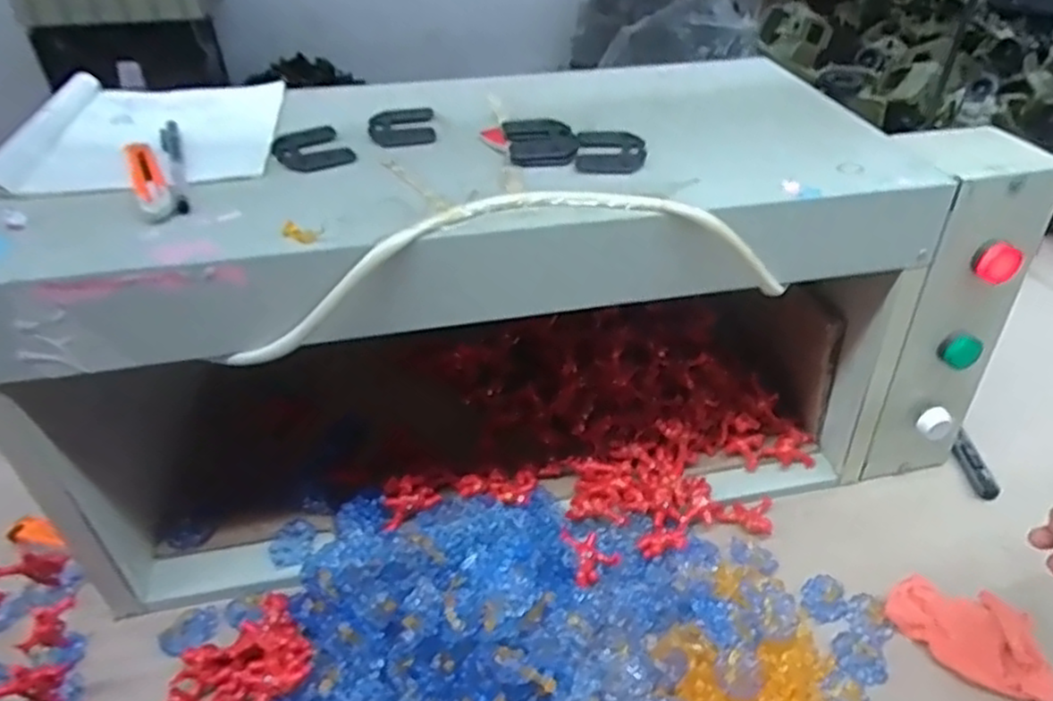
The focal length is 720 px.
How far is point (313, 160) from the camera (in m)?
0.49
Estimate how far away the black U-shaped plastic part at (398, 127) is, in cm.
53.6
